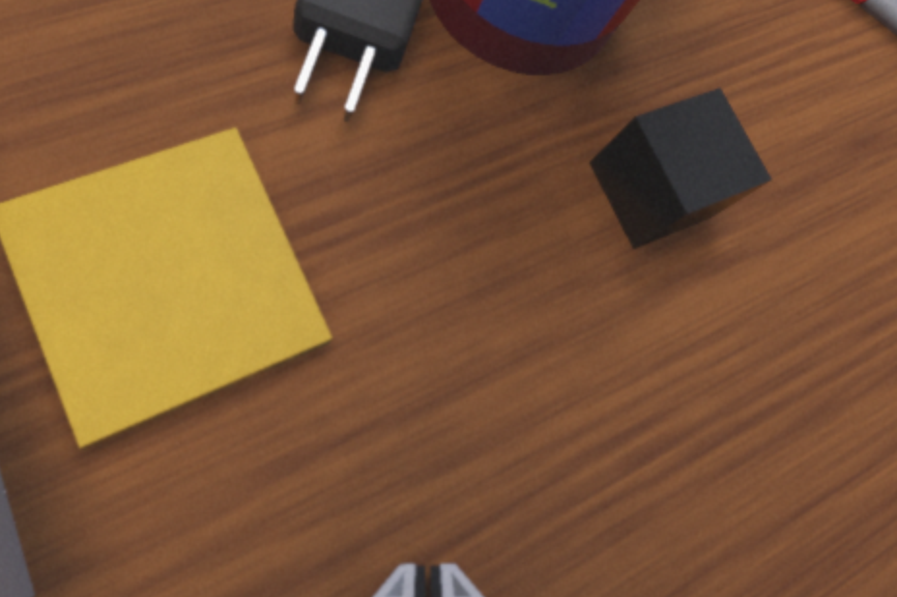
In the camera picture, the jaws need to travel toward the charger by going up.
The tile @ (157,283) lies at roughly 6.5 inches from the camera.
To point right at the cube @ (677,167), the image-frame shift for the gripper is up.
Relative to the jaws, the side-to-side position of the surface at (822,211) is 4.5 inches to the right.
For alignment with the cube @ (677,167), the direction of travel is right.
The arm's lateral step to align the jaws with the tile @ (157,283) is 2.3 inches to the left.
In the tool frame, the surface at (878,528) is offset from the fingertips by 4.5 inches to the right, 0.0 inches up and 1.2 inches forward.
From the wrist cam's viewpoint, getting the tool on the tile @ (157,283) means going up.
